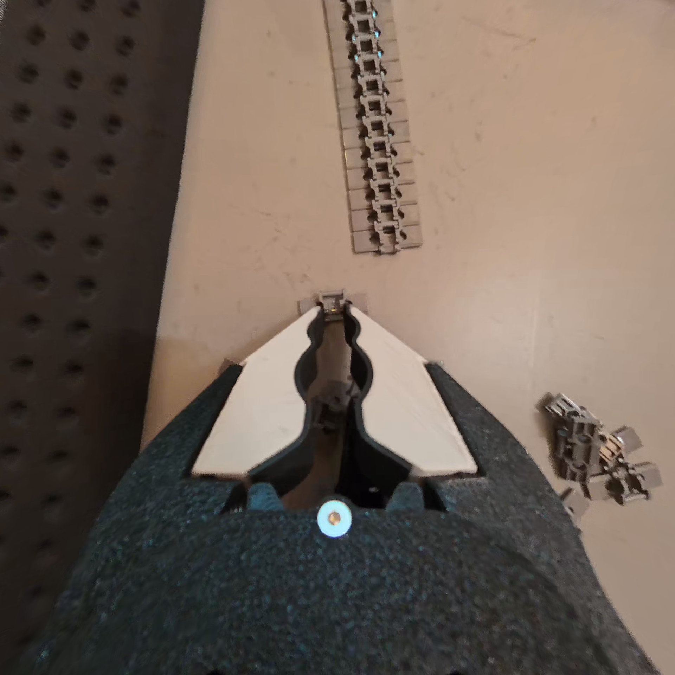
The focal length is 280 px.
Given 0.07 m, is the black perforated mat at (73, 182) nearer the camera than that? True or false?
false
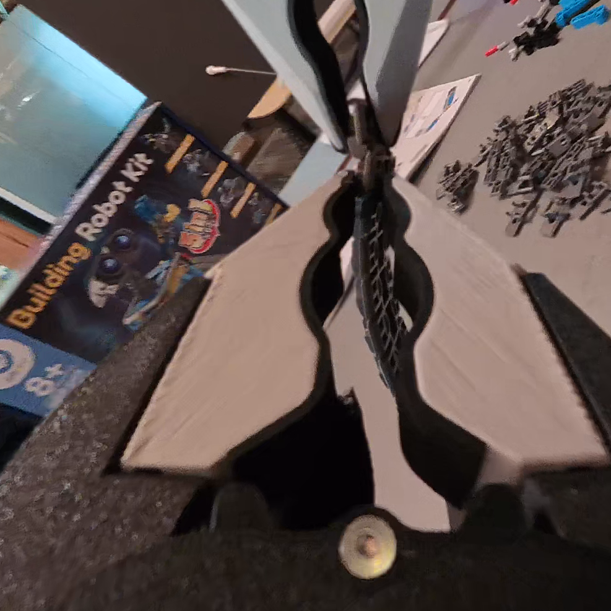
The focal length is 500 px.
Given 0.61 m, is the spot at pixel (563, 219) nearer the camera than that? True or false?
true
